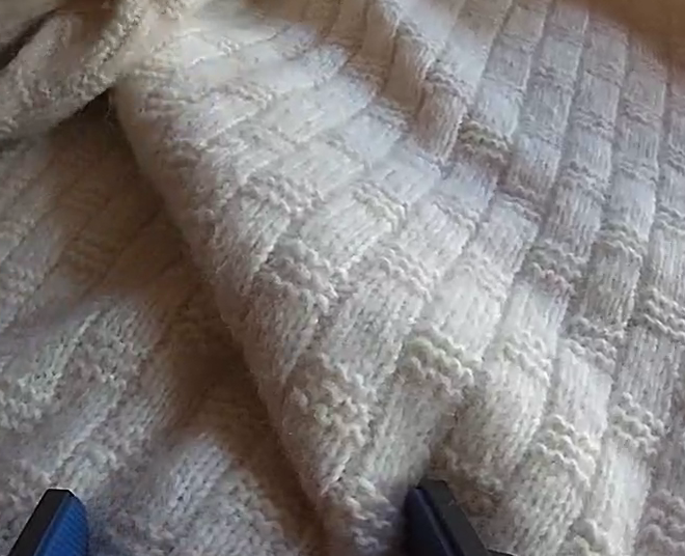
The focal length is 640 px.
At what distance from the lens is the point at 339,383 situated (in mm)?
111

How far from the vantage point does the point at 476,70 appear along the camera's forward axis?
0.701 feet

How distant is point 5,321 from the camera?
0.147m

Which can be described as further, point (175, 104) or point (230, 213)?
point (175, 104)

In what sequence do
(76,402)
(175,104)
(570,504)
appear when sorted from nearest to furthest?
(570,504) → (76,402) → (175,104)

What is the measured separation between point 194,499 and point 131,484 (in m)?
0.014

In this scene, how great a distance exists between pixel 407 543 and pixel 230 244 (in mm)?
70

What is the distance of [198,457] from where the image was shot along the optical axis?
11.6 centimetres

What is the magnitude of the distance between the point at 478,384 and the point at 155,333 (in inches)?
2.82

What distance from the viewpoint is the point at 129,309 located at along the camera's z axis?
0.144 meters

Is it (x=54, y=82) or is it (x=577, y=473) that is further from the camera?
(x=54, y=82)

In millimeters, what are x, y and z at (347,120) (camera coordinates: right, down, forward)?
(2, -47, 188)

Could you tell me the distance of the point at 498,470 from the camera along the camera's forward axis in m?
0.108

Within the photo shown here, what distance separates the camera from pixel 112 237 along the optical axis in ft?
0.536

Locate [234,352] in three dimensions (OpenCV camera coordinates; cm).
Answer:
(-2.3, 1.6, 13.3)

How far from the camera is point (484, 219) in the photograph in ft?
0.550

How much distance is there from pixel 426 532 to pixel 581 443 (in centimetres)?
4.2

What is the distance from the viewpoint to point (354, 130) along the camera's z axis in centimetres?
18.5

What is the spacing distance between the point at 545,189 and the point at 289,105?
0.252ft

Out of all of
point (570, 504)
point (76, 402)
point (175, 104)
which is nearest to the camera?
point (570, 504)

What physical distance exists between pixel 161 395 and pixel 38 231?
0.074 m

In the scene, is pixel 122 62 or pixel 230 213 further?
pixel 122 62

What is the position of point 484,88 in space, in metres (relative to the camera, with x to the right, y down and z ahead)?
(0.049, -0.064, 0.206)
